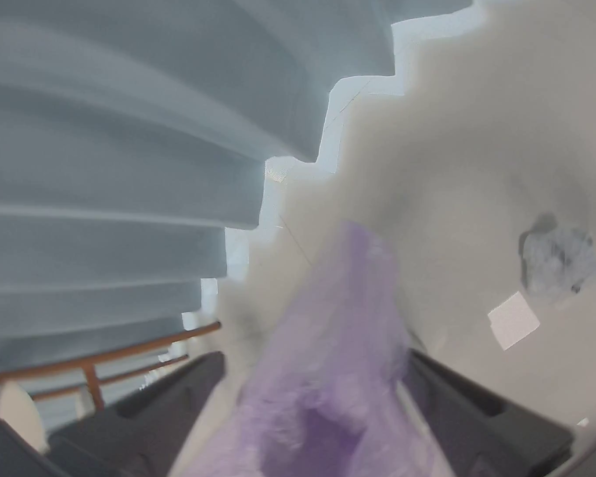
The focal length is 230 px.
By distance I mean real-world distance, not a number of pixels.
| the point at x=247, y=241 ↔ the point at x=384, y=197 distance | 36.5 cm. |
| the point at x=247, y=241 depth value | 59.3 cm. |
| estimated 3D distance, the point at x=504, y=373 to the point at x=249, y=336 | 56.7 cm. |
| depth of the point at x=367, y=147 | 39.7 cm. |
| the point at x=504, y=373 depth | 23.0 cm. |
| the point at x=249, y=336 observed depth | 57.8 cm. |
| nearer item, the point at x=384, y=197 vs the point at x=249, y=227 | The point at x=384, y=197. |
